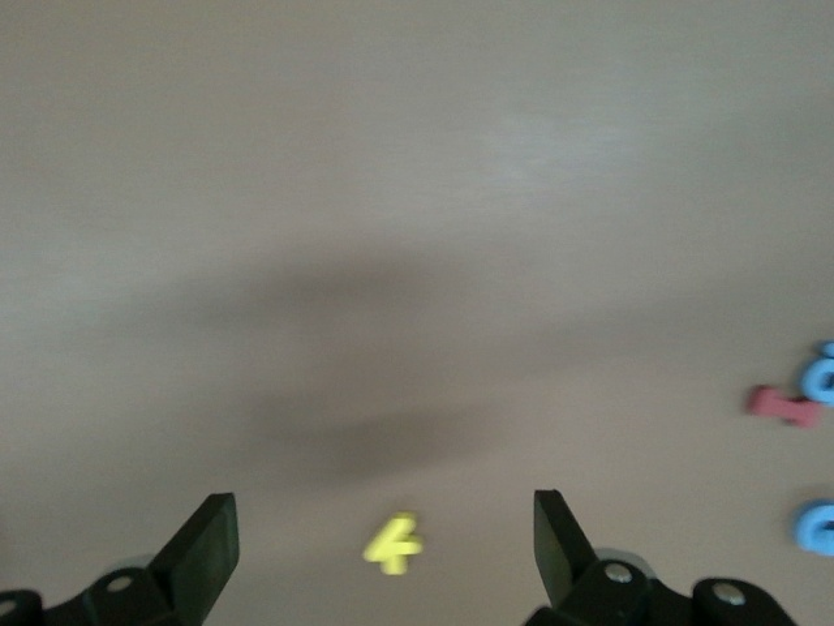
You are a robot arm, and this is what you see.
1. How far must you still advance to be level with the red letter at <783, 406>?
106 mm
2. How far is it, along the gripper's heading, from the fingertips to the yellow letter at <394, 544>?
117 mm
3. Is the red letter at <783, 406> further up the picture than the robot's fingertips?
Yes
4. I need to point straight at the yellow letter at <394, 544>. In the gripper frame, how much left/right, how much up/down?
Left 3 mm, down 87 mm
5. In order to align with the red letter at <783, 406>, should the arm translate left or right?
Right
